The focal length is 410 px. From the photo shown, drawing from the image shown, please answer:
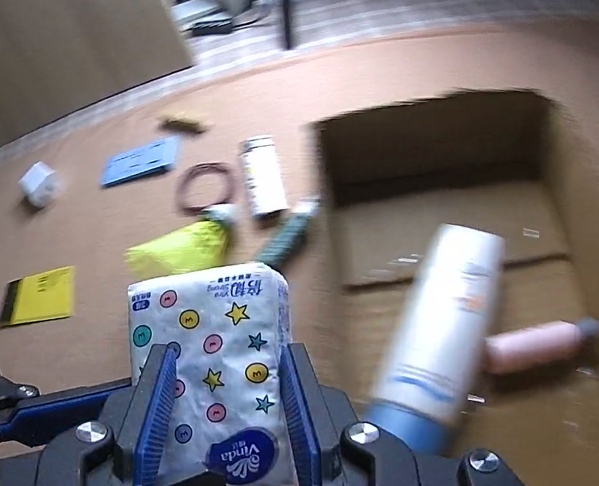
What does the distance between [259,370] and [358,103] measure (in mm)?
281

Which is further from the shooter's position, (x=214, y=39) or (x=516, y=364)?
(x=214, y=39)

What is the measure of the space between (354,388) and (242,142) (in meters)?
0.223

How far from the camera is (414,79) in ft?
1.106

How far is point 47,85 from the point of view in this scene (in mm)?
420

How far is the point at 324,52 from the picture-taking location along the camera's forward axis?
383mm

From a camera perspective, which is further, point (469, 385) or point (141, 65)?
point (141, 65)

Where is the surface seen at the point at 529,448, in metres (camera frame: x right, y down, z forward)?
(0.131, 0.108, 0.175)

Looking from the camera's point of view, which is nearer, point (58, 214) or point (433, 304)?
point (433, 304)

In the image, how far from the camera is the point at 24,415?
95mm

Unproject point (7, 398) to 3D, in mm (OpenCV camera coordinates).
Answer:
(-93, 52, 100)

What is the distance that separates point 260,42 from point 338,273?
30.9 centimetres

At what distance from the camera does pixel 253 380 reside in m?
0.106

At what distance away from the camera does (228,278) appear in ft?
0.387

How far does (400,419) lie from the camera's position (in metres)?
0.173

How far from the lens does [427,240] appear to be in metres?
0.251

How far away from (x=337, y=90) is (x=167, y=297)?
11.35 inches
